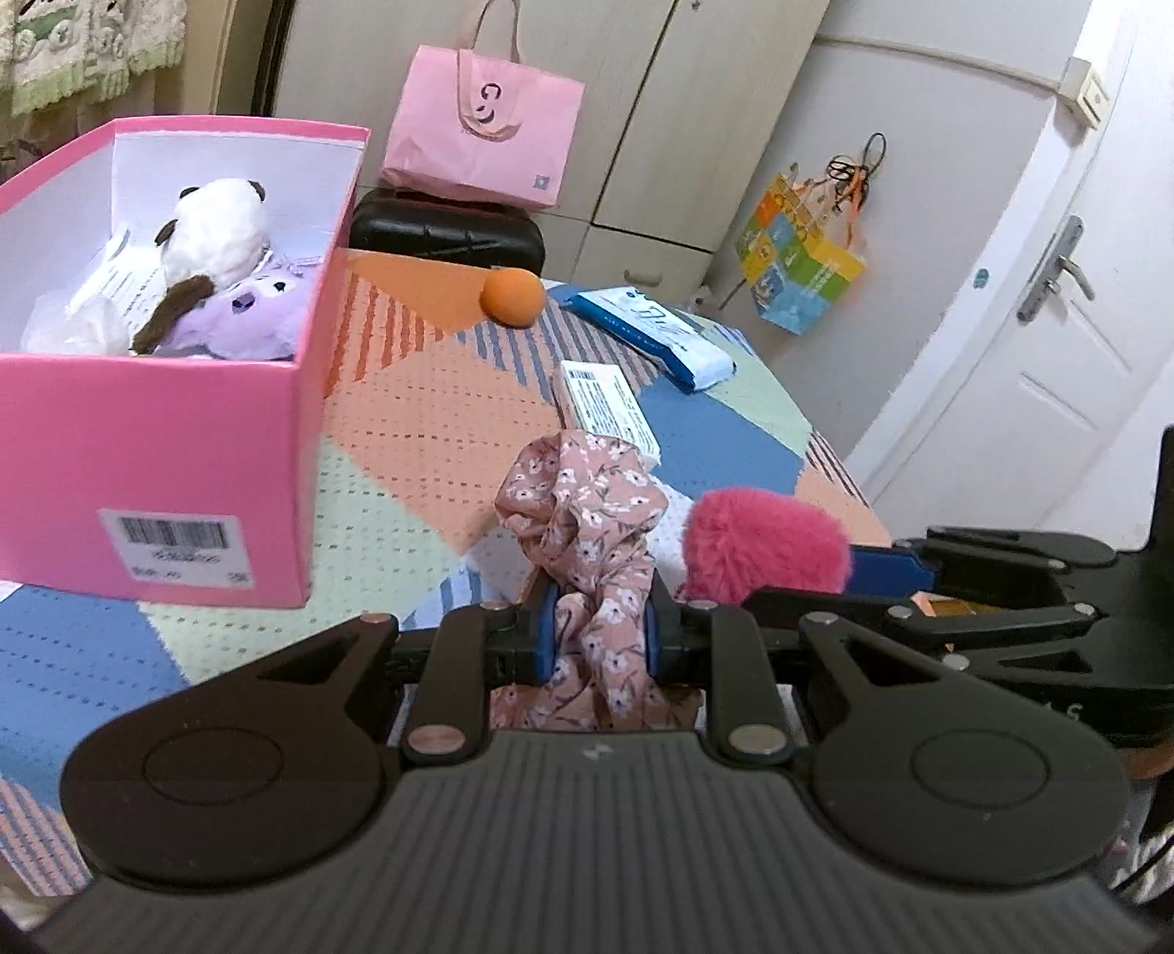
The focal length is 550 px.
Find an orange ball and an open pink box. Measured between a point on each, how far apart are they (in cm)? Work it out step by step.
Orange ball: pixel (512, 296), depth ≈ 36.1 cm
Open pink box: pixel (169, 448), depth ≈ 10.8 cm
Offset in the image plane ≈ 11.8 cm
Depth offset = 36.1 − 10.8 = 25.3 cm
Distance = √(offset in the image plane² + depth offset²) = √(11.8² + 25.3²) = 27.9 cm
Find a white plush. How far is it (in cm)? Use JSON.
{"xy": [213, 228], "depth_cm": 23.7}
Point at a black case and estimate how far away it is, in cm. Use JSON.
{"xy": [448, 232], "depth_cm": 82.8}
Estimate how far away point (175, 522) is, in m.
0.124
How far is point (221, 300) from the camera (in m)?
0.232
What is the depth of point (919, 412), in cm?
81.7
